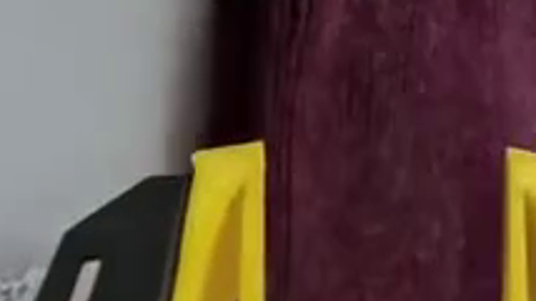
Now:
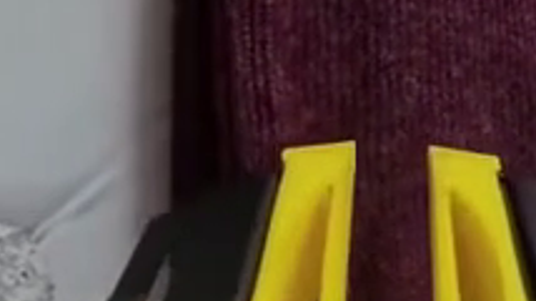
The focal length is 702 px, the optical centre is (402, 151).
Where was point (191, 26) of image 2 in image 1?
[226, 117]
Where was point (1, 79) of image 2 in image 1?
[55, 144]
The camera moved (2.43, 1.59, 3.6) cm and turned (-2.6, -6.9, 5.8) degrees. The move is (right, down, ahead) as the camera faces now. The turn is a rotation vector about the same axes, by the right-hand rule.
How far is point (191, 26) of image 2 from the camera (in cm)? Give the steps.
Same point in image 1: (226, 117)
Lens distortion: too large to triangulate
Estimated depth ~ 16.9 cm
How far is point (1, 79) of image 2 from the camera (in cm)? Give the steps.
Same point in image 1: (55, 144)
Lens distortion: too large to triangulate
Estimated depth ~ 15.6 cm
